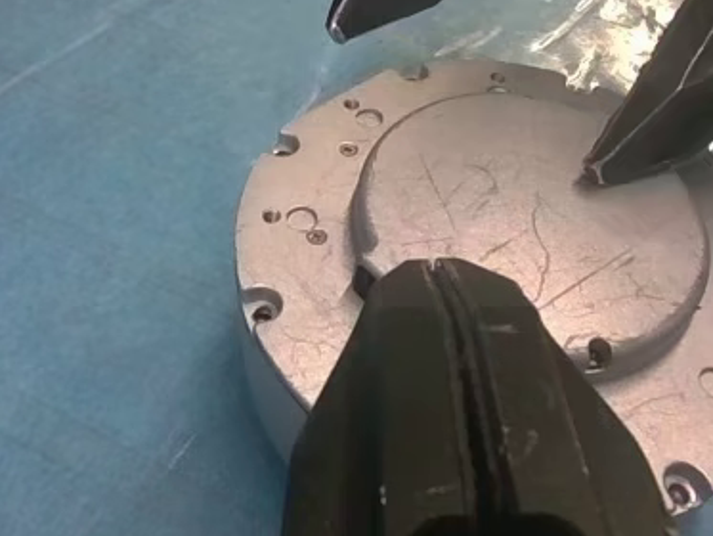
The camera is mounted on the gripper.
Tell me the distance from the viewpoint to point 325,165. ~13.0 centimetres
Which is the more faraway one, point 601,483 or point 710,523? Point 710,523
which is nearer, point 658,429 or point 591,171 Point 658,429
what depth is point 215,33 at ~22.5 centimetres
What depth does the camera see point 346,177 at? ~12.8 centimetres
